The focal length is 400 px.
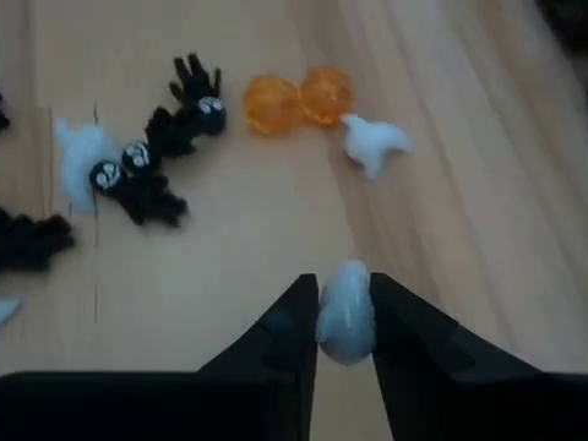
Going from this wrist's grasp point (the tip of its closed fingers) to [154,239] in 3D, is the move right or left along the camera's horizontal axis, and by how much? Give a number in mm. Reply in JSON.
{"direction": "left", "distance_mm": 66}

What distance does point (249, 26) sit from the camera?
190mm

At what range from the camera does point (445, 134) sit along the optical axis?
0.188 m

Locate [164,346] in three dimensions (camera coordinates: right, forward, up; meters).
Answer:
(-0.044, 0.136, -0.043)

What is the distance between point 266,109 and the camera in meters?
0.164

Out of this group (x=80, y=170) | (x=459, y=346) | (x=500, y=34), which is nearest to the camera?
(x=459, y=346)

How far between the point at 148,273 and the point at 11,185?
2.52 inches

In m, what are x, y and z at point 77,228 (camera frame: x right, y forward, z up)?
(-0.080, 0.150, -0.003)

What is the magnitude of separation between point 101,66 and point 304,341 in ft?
0.535

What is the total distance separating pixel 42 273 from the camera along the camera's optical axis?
14.0 centimetres

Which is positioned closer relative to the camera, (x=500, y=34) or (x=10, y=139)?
(x=10, y=139)

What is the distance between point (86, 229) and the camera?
0.492ft

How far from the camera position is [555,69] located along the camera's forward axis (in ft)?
0.659

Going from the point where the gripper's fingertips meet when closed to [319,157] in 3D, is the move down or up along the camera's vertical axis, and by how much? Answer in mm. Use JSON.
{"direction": "up", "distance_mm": 47}

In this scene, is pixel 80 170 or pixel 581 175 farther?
pixel 581 175

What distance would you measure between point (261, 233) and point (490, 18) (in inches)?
6.73

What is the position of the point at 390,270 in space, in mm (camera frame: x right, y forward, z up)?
(39, 161, -20)

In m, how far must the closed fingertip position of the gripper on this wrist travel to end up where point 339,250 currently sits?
0.053

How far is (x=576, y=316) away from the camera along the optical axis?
16.4 centimetres

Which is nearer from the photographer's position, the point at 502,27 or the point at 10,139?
the point at 10,139

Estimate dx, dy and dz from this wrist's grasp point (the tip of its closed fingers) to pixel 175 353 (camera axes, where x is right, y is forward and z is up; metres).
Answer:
(-0.053, 0.027, -0.026)

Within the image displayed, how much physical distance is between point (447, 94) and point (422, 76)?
16mm

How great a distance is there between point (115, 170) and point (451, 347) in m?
0.129

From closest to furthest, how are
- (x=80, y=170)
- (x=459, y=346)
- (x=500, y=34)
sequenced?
1. (x=459, y=346)
2. (x=80, y=170)
3. (x=500, y=34)

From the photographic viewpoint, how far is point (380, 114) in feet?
0.610

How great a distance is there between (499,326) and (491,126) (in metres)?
0.096

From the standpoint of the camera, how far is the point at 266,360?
6.1 centimetres
